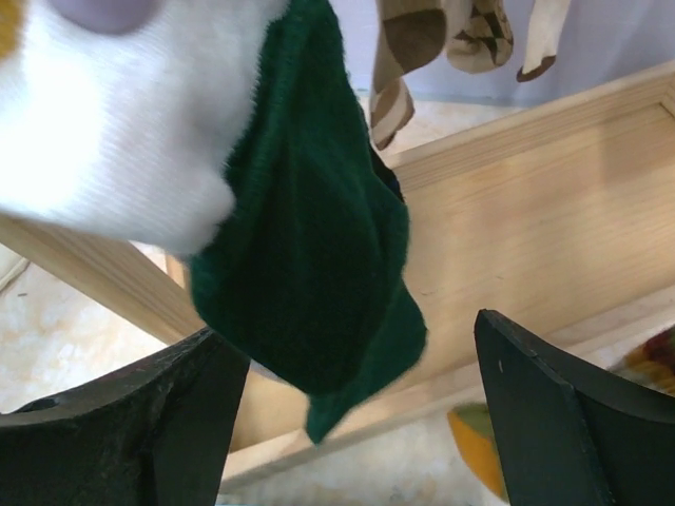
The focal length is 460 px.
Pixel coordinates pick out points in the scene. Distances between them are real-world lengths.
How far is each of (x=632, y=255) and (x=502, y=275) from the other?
123mm

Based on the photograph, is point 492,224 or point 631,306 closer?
point 631,306

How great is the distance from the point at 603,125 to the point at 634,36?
0.096 meters

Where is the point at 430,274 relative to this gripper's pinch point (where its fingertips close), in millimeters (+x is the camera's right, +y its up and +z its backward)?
(81, 1, -286)

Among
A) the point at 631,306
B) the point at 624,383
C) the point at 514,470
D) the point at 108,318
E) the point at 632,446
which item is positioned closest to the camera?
the point at 632,446

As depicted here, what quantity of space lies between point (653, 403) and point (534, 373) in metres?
0.026

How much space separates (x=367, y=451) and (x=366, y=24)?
460mm

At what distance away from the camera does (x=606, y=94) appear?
0.446m

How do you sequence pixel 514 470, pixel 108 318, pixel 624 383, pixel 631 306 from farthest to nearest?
pixel 108 318 → pixel 631 306 → pixel 514 470 → pixel 624 383

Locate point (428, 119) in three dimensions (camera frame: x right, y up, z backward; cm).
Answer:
(11.1, 16.1, -54.3)

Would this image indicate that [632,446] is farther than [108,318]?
No

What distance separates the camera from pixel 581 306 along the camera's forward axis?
389 mm

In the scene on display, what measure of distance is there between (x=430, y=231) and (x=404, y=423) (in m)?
0.188

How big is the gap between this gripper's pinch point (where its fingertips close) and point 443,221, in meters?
0.333

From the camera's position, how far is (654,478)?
5.4 cm

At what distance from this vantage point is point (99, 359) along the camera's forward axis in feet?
1.528

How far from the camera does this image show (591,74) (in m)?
0.500

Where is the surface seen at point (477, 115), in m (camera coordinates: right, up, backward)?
(0.168, 0.165, -0.533)

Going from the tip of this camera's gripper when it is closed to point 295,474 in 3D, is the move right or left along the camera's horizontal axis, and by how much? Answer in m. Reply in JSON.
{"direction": "left", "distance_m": 0.043}

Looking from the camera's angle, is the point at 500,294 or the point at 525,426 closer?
the point at 525,426

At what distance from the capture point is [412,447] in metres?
0.367

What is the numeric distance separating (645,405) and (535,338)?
4.3 centimetres

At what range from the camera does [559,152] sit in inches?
18.73

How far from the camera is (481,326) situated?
13.7cm

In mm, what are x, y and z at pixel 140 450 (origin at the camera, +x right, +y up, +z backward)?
(-33, -34, -80)

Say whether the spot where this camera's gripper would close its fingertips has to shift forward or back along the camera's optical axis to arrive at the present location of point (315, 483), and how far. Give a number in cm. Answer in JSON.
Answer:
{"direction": "forward", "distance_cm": 22.0}

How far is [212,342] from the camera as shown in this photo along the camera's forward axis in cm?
11.7
